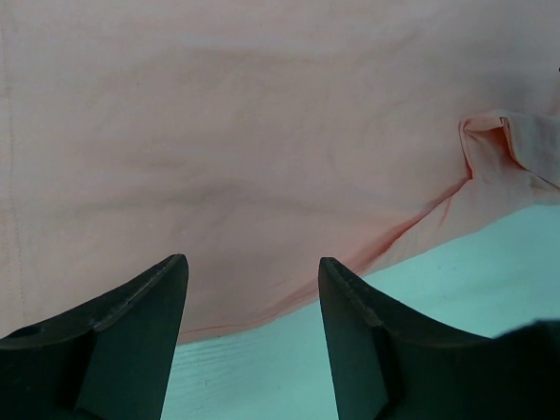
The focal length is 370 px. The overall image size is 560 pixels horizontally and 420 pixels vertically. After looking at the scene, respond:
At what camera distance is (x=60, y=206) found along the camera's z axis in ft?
0.754

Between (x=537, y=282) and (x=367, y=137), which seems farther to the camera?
(x=537, y=282)

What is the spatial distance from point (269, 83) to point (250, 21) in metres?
0.049

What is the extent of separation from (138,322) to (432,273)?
294 mm

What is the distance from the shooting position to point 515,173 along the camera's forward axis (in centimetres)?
35.8

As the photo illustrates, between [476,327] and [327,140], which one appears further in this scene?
[476,327]

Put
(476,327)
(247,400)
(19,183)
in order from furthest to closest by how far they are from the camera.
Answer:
(476,327)
(247,400)
(19,183)

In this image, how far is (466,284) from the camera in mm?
342

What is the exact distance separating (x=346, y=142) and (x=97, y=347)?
26.8cm

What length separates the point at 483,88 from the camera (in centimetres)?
36.5

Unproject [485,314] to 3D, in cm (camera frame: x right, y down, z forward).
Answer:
(19.1, 9.8, 34.7)

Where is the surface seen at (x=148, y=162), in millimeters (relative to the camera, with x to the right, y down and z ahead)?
(-90, -32, 251)

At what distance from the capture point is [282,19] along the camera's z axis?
0.296 metres

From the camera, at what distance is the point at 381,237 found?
0.311 metres

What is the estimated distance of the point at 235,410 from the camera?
0.856ft

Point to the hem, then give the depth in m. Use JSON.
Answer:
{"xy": [11, 177], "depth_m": 0.222}

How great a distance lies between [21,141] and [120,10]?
110 mm

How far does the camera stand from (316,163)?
0.297m
